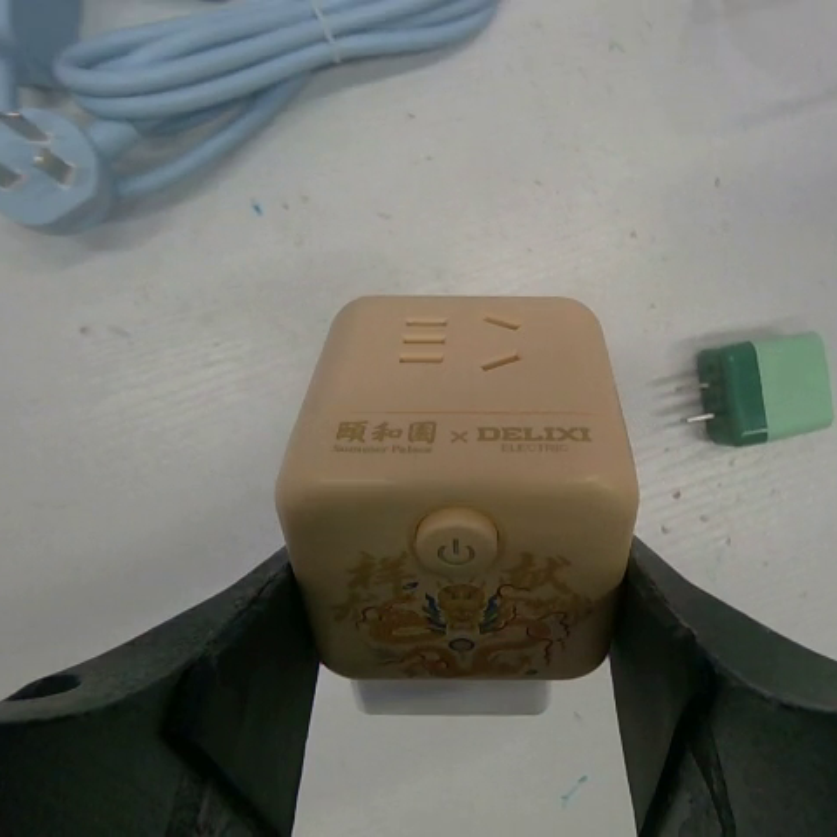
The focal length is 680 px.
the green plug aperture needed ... 1.9 in
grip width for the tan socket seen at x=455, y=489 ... 2.1 in
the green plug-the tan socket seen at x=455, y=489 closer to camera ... The tan socket
